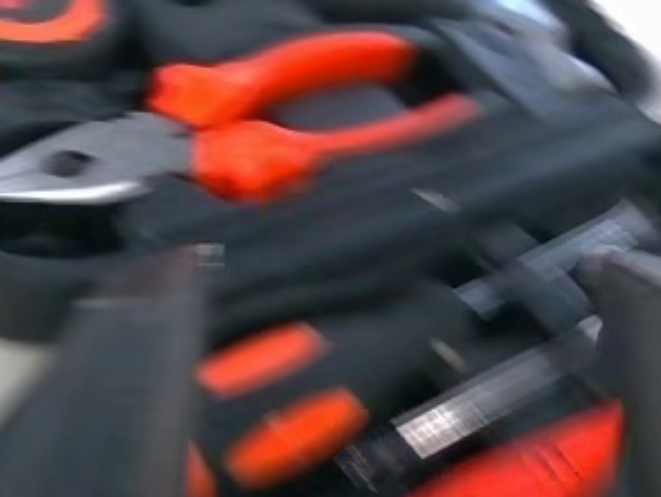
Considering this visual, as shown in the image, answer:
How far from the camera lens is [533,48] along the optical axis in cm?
29.0

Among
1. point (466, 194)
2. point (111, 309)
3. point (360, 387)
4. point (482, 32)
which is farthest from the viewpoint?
point (482, 32)

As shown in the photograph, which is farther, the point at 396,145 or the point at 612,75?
the point at 612,75

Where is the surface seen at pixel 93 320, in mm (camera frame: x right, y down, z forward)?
(-23, 7, 85)

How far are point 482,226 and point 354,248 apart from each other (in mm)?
42

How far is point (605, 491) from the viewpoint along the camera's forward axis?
0.588ft

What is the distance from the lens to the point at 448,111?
0.244 metres

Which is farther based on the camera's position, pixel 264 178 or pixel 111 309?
pixel 264 178

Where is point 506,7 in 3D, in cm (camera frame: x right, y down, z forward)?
(6.1, -8.4, 30.6)

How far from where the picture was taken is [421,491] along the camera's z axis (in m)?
0.169

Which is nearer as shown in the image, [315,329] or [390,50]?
[315,329]

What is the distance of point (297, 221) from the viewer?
19.3 cm

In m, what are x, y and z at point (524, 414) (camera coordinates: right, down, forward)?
(0.041, 0.035, 0.189)

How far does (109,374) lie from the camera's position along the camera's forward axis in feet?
0.256

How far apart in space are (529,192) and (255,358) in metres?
0.097

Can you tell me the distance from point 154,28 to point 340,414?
11.7 cm

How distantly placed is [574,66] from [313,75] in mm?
99

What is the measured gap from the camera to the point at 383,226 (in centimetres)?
20.2

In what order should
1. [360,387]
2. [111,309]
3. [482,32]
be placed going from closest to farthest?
[111,309], [360,387], [482,32]

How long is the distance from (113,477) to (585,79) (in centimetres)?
24.5

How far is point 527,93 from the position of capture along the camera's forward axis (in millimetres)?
266

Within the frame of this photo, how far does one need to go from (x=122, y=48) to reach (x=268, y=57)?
0.123 ft

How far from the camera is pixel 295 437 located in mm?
163
